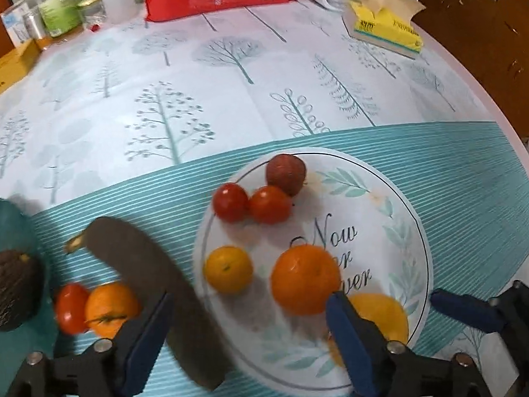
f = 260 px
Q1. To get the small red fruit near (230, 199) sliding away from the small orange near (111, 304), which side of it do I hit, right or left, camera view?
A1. left

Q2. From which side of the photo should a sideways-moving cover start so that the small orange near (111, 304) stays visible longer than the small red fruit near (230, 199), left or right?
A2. right

